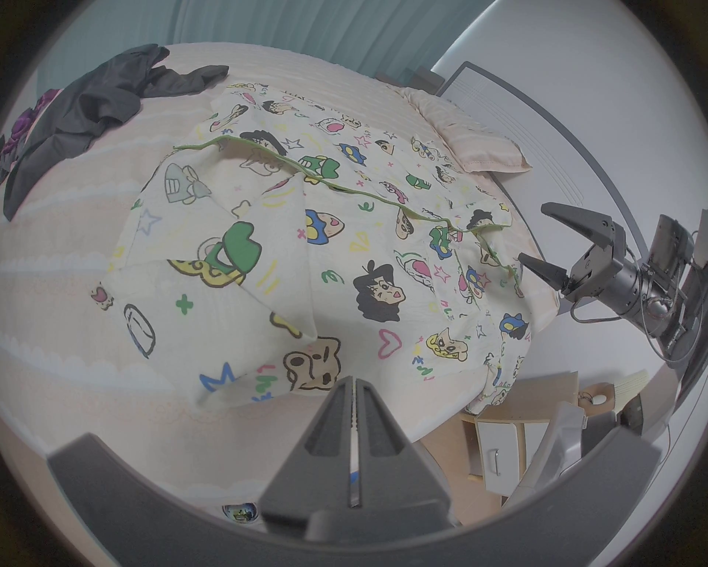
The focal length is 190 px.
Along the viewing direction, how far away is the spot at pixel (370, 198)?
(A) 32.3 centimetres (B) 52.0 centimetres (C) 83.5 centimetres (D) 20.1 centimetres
D
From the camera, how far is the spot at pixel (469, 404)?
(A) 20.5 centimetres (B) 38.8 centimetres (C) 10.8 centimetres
A
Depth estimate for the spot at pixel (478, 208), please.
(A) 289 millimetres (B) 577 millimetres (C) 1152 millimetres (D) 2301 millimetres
A
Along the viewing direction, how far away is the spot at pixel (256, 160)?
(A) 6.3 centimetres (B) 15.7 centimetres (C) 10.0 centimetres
B
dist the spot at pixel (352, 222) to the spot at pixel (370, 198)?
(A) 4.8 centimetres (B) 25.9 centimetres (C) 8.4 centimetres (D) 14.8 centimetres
A
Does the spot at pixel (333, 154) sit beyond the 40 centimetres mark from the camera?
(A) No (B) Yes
A
